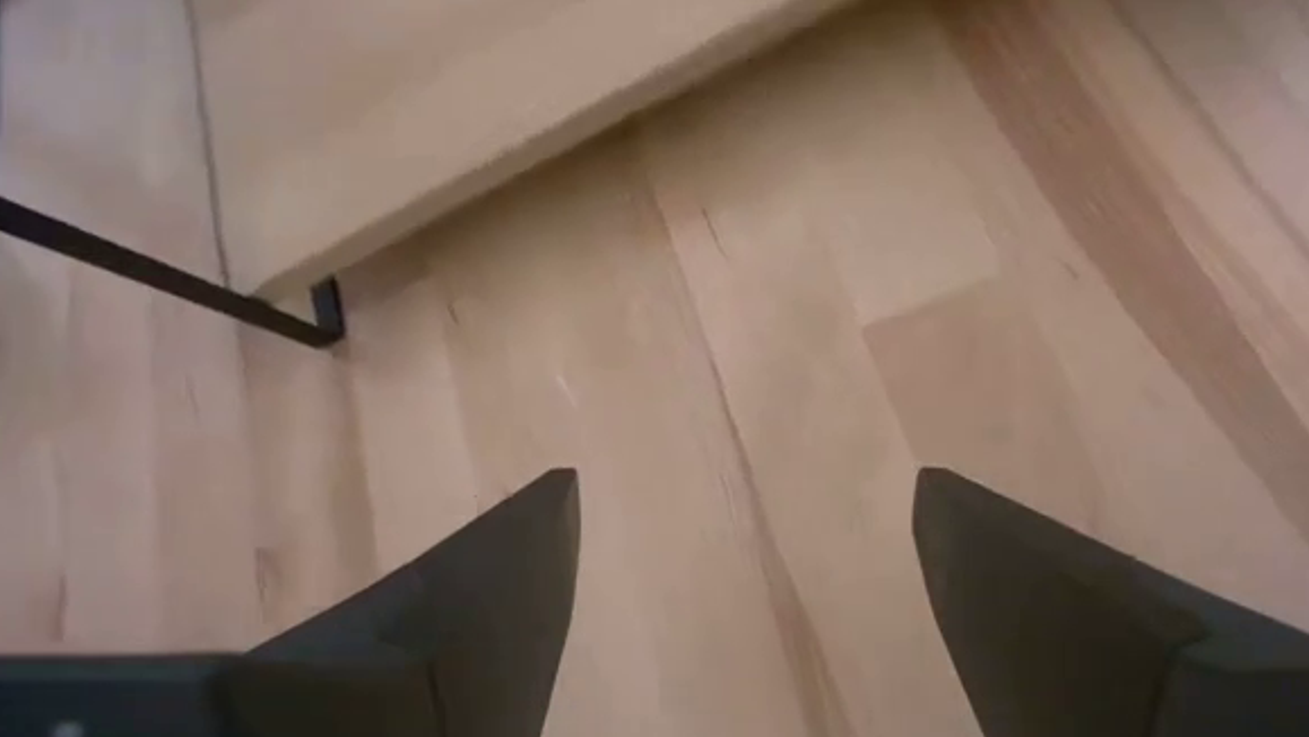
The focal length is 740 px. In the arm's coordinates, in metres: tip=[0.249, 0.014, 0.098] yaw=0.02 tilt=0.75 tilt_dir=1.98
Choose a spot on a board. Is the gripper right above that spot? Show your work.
Board: at (410, 77)
Where the gripper would land: (856, 552)
Gap right in the image ≈ -0.132 m
Gap up in the image ≈ 0.156 m
Image right, in the arm's axes = (cos(yaw), sin(yaw)) = (cos(0.02), sin(0.02)) = (1.000, 0.020)
Image up, in the arm's axes = (-sin(yaw), cos(yaw)) = (-0.020, 1.000)
Move = gap right × image right + gap up × image up = -0.132 × (1.000, 0.020) + 0.156 × (-0.020, 1.000) = (-0.135, 0.153) m
Target = tip + move = (0.249, 0.014) + (-0.135, 0.153) = (0.114, 0.167) m
Distance to move = √((-0.135)² + 0.153²) = 0.204 m
Lined up (within 0.02 m)? 0.204 ≥ 0.02, so no
